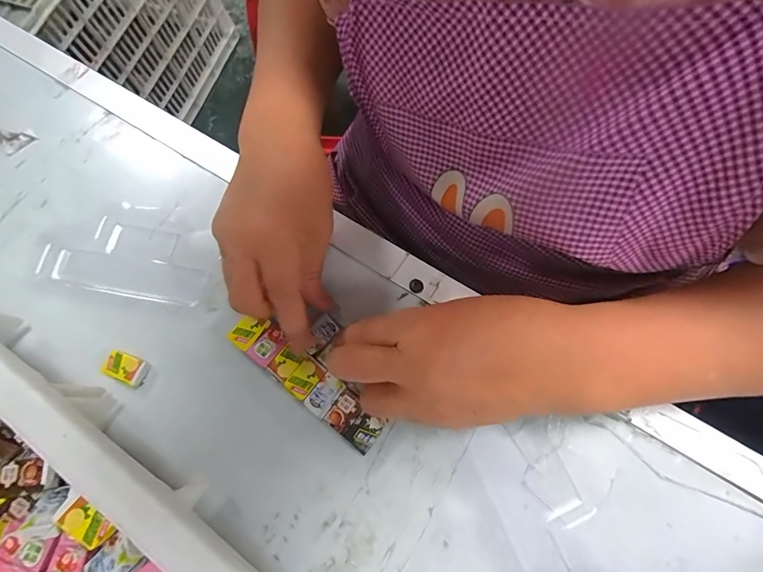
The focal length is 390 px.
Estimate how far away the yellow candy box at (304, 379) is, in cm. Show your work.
Edge pixels: (316, 363), (290, 394)
Physical size ≈ 2.6 cm
Size in pixels = √((316 - 290)² + (394 - 363)²) = 40 px
Depth = focal length × physical size / size in pixels = 390 × 2.6 / 40 = 25.4 cm
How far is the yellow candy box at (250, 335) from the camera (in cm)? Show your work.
Edge pixels: (267, 320), (240, 350)
Physical size ≈ 2.7 cm
Size in pixels = √((267 - 240)² + (350 - 320)²) = 40 px
Depth = focal length × physical size / size in pixels = 390 × 2.7 / 40 = 26.3 cm
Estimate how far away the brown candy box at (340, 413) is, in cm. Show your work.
Edge pixels: (357, 394), (330, 426)
Physical size ≈ 2.6 cm
Size in pixels = √((357 - 330)² + (426 - 394)²) = 42 px
Depth = focal length × physical size / size in pixels = 390 × 2.6 / 42 = 24.1 cm
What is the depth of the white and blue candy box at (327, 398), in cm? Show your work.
Edge pixels: (337, 378), (311, 412)
Physical size ≈ 2.7 cm
Size in pixels = √((337 - 311)² + (412 - 378)²) = 43 px
Depth = focal length × physical size / size in pixels = 390 × 2.7 / 43 = 24.5 cm
